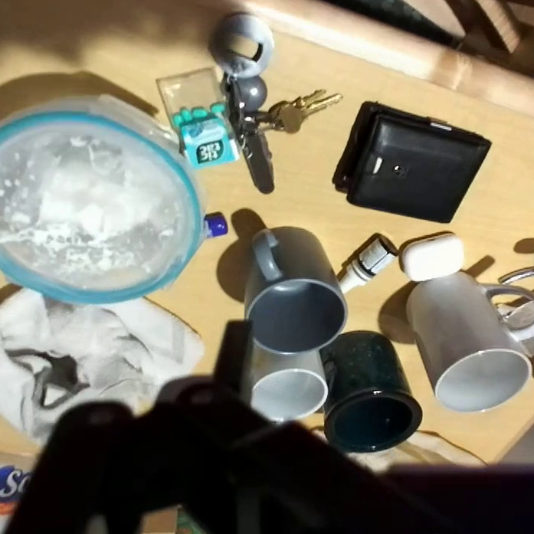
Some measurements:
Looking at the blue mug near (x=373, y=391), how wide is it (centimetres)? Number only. 8.3
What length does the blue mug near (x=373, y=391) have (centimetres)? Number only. 13.2
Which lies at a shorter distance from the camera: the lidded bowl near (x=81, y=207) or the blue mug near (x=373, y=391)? lidded bowl
